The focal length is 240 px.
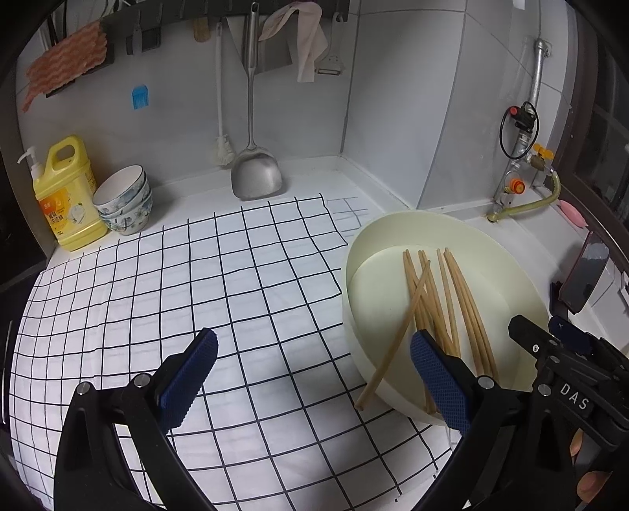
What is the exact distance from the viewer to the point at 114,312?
9.58 inches

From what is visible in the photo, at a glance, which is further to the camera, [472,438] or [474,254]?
[474,254]

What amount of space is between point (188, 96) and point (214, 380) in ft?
1.492

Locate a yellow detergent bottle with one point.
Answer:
(68, 192)

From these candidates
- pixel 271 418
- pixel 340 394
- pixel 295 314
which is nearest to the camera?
pixel 271 418

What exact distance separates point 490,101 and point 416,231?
29.0 centimetres

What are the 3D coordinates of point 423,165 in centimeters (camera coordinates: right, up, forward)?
(17.6, 15.9, 34.1)

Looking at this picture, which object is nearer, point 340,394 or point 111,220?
point 340,394

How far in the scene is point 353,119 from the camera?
0.466 m

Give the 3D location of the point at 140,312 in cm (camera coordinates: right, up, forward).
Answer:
(-23.0, -6.6, 25.3)

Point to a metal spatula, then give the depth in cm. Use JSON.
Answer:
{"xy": [255, 173], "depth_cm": 39.9}

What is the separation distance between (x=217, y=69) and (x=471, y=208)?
0.582 meters

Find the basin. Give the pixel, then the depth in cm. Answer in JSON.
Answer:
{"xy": [394, 228], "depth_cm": 31.5}

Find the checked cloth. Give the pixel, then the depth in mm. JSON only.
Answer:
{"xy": [177, 283], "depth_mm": 292}

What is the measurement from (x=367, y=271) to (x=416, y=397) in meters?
0.165

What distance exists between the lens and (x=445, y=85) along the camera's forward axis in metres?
0.238

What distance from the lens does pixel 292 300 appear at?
11.51 inches

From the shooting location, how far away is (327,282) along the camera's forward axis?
314 millimetres

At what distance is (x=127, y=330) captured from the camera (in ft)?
0.758

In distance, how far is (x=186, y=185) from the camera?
0.432 m

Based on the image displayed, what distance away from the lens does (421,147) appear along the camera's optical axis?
331 mm
